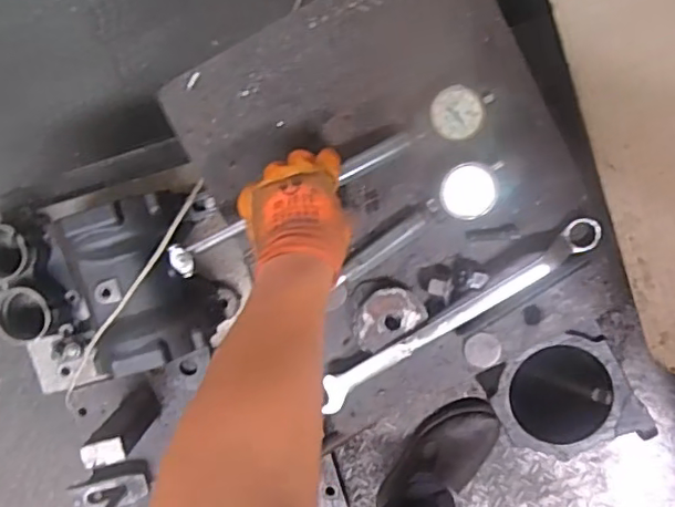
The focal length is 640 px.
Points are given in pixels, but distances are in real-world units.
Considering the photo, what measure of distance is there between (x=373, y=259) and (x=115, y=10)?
895 mm

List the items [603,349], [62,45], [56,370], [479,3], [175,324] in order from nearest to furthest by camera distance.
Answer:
[479,3], [603,349], [175,324], [56,370], [62,45]

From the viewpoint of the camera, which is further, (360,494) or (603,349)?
(360,494)

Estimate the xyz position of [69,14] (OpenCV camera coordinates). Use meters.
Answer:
(-0.529, -0.470, 1.266)

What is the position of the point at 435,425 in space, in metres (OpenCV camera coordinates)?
(0.165, 0.289, 1.079)

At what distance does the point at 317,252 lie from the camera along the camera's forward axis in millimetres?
531

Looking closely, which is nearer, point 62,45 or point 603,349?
point 603,349

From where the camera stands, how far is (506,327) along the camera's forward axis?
67.0cm

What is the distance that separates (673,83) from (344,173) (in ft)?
0.95

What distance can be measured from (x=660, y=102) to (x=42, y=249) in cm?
89.2

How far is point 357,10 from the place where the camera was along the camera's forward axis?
0.65 metres

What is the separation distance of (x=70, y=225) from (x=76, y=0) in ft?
2.01

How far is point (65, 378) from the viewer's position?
106.7cm

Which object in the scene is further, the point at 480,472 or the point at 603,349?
the point at 480,472

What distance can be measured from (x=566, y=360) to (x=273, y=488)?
67.7 cm

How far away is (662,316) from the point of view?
0.58 m

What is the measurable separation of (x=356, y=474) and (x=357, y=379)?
0.52m

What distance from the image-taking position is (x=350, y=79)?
668 mm

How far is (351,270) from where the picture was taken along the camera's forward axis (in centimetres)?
65.7

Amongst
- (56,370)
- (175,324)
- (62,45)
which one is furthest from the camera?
(62,45)

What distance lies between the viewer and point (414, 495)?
3.259ft

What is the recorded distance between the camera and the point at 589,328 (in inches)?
32.58

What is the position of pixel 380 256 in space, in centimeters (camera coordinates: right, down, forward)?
(4.4, 0.3, 65.6)
